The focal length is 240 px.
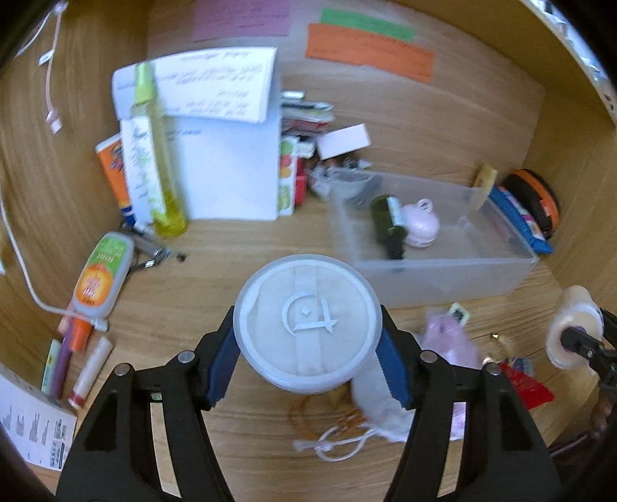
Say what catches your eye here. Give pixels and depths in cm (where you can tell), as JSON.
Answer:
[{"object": "desk", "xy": [216, 270], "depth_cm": 24.5}, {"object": "green bottle", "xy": [390, 226], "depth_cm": 26.3}, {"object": "round white-lidded tub", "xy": [307, 323], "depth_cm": 9.5}, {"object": "clear bin", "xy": [444, 267]}, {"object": "pink jar", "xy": [420, 228], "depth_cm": 27.9}]

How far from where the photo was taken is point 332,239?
30.0 centimetres

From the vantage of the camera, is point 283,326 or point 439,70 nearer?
point 283,326

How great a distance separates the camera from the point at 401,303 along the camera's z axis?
22.0cm

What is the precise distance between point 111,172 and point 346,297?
0.31m

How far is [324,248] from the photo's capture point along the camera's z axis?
0.29 meters

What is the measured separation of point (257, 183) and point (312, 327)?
8.99 inches

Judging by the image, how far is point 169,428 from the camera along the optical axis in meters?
0.04

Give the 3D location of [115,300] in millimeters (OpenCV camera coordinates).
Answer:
(-212, 56, 192)

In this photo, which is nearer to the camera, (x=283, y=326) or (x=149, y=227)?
(x=283, y=326)

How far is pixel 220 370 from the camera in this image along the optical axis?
7.6 centimetres

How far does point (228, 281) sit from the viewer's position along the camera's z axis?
0.24 m

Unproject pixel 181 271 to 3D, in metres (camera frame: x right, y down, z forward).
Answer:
(-0.142, 0.024, 0.237)

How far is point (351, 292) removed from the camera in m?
0.10

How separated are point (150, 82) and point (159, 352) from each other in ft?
0.86

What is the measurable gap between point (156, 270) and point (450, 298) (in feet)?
1.10

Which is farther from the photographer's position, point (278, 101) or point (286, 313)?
point (278, 101)

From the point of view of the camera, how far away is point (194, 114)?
0.19m
